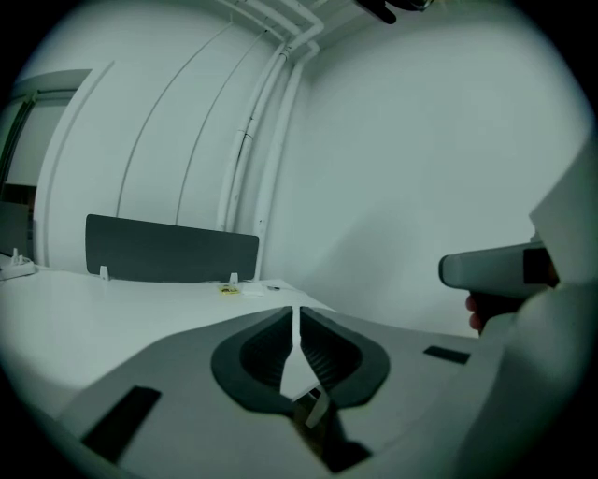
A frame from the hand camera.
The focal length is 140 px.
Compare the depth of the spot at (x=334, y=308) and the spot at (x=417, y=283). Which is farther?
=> The spot at (x=334, y=308).
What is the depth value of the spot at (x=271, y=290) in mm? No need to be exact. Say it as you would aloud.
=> Six hundred seventy-seven millimetres.
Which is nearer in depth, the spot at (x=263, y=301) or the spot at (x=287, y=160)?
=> The spot at (x=263, y=301).
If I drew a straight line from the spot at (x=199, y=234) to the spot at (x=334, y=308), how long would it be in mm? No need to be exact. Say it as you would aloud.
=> Seven hundred twenty-four millimetres.
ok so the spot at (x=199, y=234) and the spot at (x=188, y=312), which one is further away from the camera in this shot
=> The spot at (x=199, y=234).
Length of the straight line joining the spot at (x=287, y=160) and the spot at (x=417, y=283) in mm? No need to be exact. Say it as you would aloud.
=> One thousand forty millimetres.
